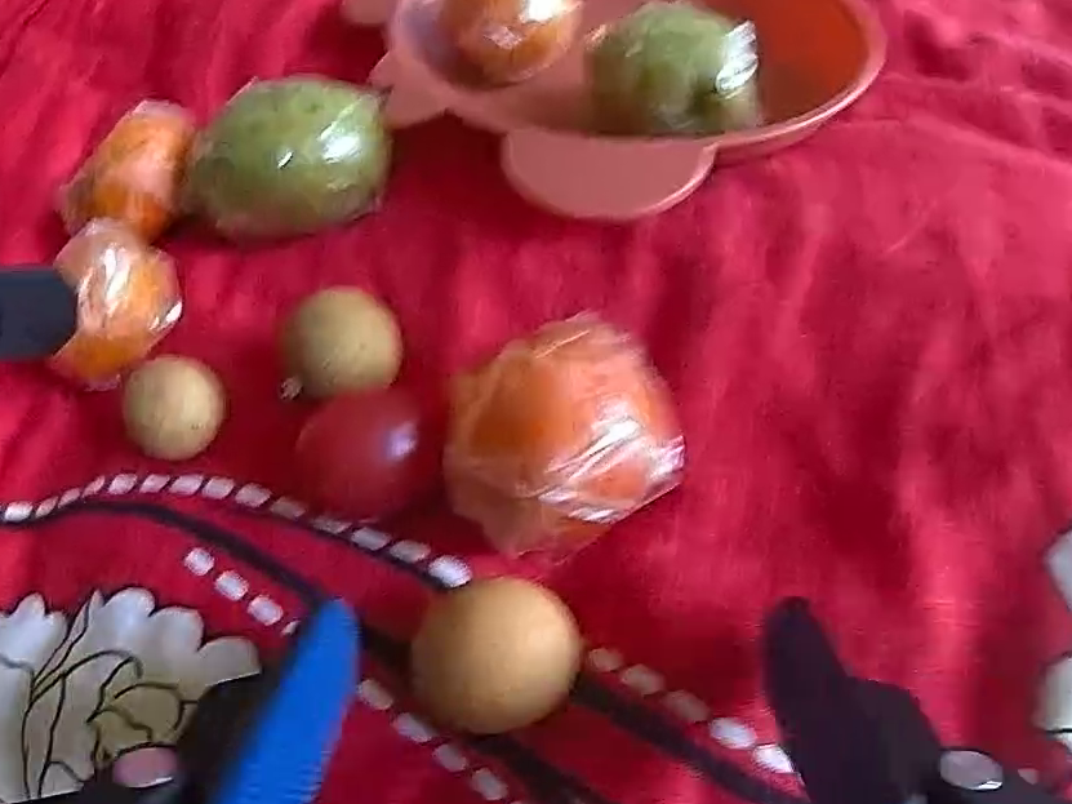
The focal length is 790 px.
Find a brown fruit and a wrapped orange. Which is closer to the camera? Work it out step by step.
Brown fruit: at (494, 653), depth ≈ 12.0 cm
Wrapped orange: at (118, 298), depth ≈ 16.6 cm
Depths: 12.0 < 16.6
Closer: brown fruit
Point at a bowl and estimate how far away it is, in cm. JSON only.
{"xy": [827, 16], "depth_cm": 21.5}
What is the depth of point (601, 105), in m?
0.187
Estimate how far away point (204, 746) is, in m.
0.078
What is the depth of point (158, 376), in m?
0.157
